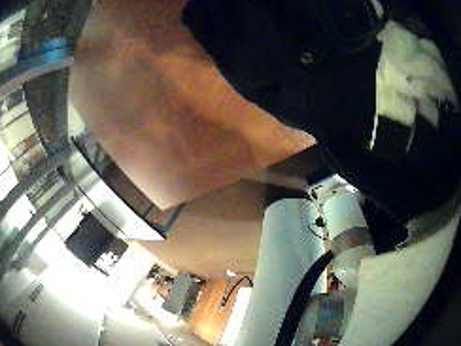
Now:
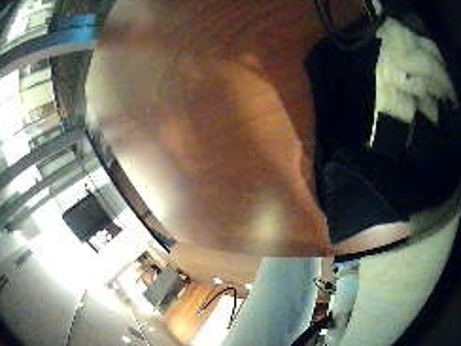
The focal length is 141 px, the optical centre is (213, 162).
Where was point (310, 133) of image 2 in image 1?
[206, 55]
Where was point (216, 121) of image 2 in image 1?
[155, 73]
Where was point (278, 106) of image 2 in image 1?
[184, 49]
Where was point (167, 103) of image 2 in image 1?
[127, 75]
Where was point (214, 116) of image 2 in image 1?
[154, 70]
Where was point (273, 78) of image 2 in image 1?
[177, 36]
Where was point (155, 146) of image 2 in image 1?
[125, 111]
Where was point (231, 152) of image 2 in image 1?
[169, 89]
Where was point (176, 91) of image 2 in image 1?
[131, 65]
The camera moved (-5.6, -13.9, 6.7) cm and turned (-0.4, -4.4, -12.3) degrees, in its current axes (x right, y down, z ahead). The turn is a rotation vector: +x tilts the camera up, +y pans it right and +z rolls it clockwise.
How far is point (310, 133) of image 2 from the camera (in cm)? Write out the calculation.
In image 1: (206, 55)
Lens distortion: too large to triangulate
Depth by eye ≈ 12.1 cm
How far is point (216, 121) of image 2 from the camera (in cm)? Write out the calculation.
In image 1: (155, 73)
Lens distortion: too large to triangulate
Depth by eye ≈ 16.7 cm
